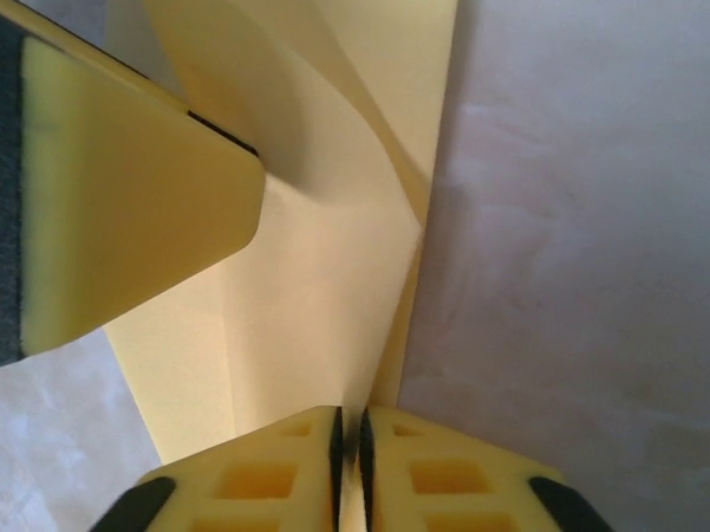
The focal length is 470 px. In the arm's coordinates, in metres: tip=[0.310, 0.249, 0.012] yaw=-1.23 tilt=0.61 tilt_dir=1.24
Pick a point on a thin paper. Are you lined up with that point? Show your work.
Thin paper: at (316, 296)
Spot straight below the gripper: (354, 429)
Offset right in the image ≈ -0.010 m
Offset up in the image ≈ 0.026 m
Image right, in the arm's axes = (cos(yaw), sin(yaw)) = (cos(-1.23), sin(-1.23)) = (0.334, -0.942)
Image up, in the arm's axes = (-sin(yaw), cos(yaw)) = (0.942, 0.334)
Move = offset right × image right + offset up × image up = -0.010 × (0.334, -0.942) + 0.026 × (0.942, 0.334) = (0.021, 0.018) m
New position = tip + move = (0.310, 0.249) + (0.021, 0.018) = (0.331, 0.267) m
Length of the move = √(0.021² + 0.018²) = 0.028 m
Lined up (within 0.02 m)? 0.028 ≥ 0.02, so no
